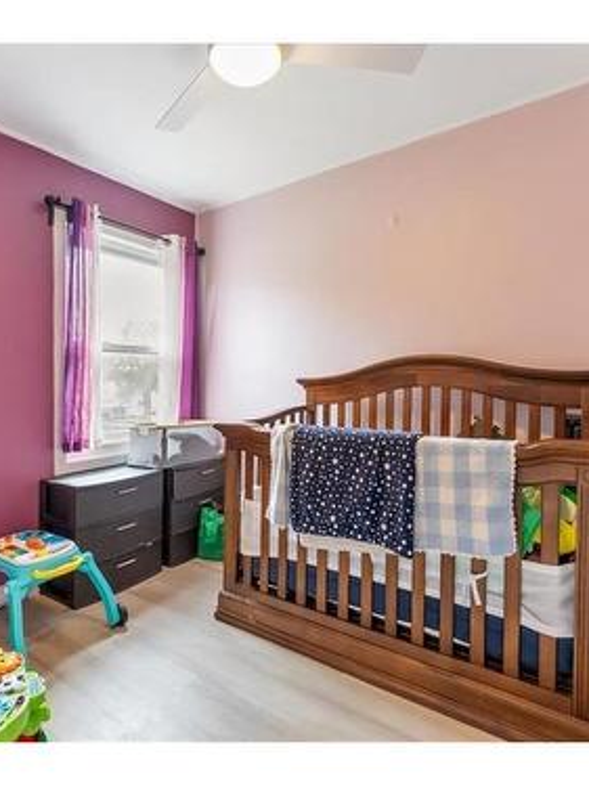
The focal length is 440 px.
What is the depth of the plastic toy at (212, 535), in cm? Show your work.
Endpoints: (212, 503), (210, 560)
Physical size ≈ 36.3 cm
Apparent size = √((212 - 210)² + (560 - 503)²) = 57 px
Distance from the camera = focal length · physical size / apparent size = 440 · 36.3 / 57 = 280.2 cm
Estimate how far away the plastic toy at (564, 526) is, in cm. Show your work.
Endpoints: (561, 486), (561, 558)
Physical size ≈ 23.2 cm
Apparent size = 558 - 486 = 72 px
Distance from the camera = focal length · physical size / apparent size = 440 · 23.2 / 72 = 141.8 cm
